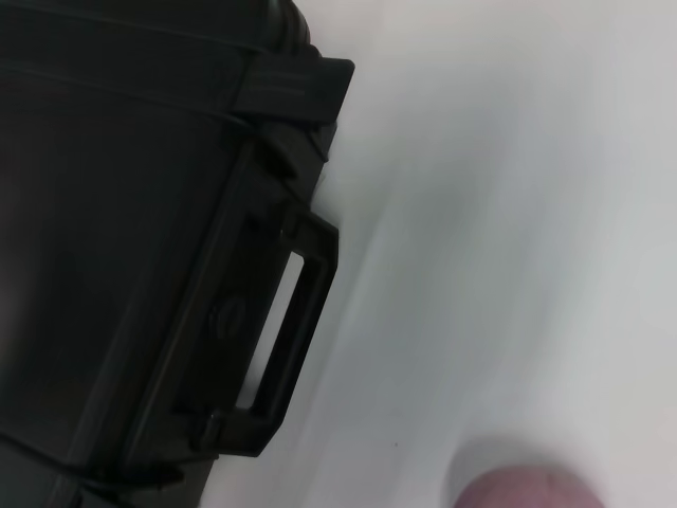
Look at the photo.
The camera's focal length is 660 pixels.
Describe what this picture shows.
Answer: A black case-like object with a handle sits at the left on a white surface, with part of a rounded pink object at the bottom edge.
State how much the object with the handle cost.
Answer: I can't tell its price from the photo.
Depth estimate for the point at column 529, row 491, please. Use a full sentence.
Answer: The depth of the point at column 529, row 491 is 29.0 cm.
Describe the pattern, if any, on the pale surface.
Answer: It is plain white with soft shadows and no clear pattern.
